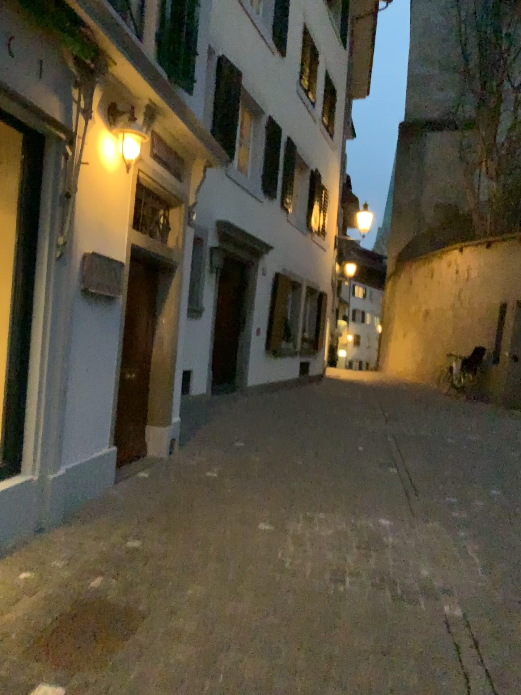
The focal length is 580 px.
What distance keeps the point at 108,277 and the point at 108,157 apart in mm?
818

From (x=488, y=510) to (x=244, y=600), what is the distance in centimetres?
261

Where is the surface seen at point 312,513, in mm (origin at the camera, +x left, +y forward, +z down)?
(-388, 4277, 1276)

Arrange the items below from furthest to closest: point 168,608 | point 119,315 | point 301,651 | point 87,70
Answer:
point 119,315 > point 87,70 > point 168,608 > point 301,651

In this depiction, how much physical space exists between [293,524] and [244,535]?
1.45 feet

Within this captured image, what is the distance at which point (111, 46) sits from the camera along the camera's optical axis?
348 centimetres

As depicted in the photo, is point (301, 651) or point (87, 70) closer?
point (301, 651)

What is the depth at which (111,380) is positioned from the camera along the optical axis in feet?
14.7

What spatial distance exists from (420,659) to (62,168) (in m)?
3.21

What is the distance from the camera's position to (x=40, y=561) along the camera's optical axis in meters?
3.04

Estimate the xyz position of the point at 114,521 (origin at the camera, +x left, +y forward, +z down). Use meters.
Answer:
(0.93, 3.70, 1.16)

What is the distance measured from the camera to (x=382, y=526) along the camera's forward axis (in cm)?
413

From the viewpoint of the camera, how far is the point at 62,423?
3.71 m

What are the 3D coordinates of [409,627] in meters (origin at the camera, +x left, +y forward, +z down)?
(-0.71, 2.75, 1.36)

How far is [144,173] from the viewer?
4.48 meters

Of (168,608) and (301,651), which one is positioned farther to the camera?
(168,608)

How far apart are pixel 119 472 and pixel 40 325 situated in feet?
5.70

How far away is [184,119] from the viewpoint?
4.79 meters

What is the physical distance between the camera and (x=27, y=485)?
11.1 ft

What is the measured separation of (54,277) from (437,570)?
2.90 m

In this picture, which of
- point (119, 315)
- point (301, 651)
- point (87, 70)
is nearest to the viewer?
point (301, 651)

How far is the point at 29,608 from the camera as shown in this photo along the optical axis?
258 cm
